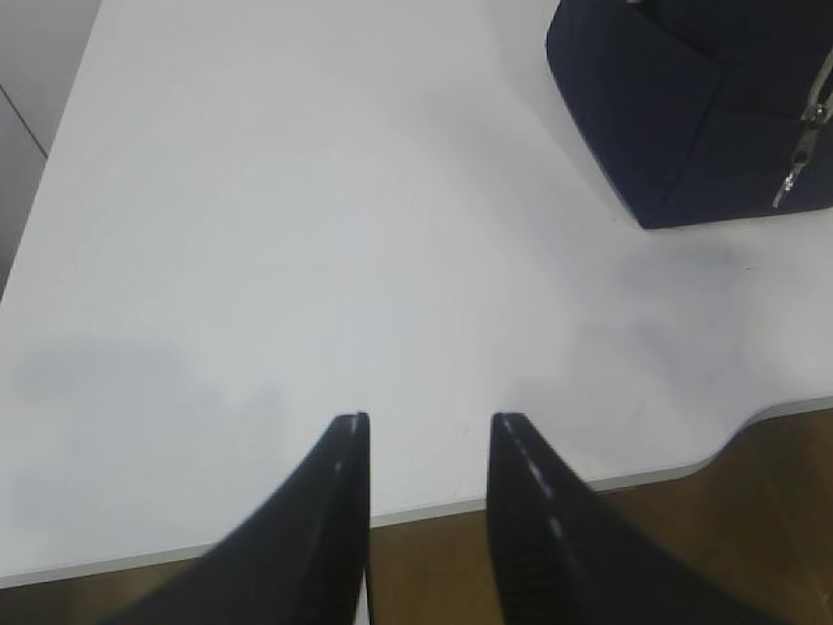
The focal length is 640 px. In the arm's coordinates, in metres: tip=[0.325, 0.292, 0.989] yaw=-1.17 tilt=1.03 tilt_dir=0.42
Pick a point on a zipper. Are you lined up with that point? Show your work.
Zipper: pixel (816, 116)
Going straight down, the gripper lands: below the image
Error right in the image ≈ 0.215 m
Error up in the image ≈ 0.254 m
Image right, in the arm's axes = (cos(yaw), sin(yaw)) = (cos(-1.17), sin(-1.17)) = (0.390, -0.921)
Image up, in the arm's axes = (-sin(yaw), cos(yaw)) = (0.921, 0.390)
Move = error right · image right + error up · image up = 0.215 · (0.390, -0.921) + 0.254 · (0.921, 0.390) = (0.318, -0.099) m
Target = tip + move = (0.325, 0.292) + (0.318, -0.099) = (0.643, 0.193) m
Distance to move = √(0.318² + (-0.099)²) = 0.333 m
Lined up (within 0.02 m)? 0.333 ≥ 0.02, so no
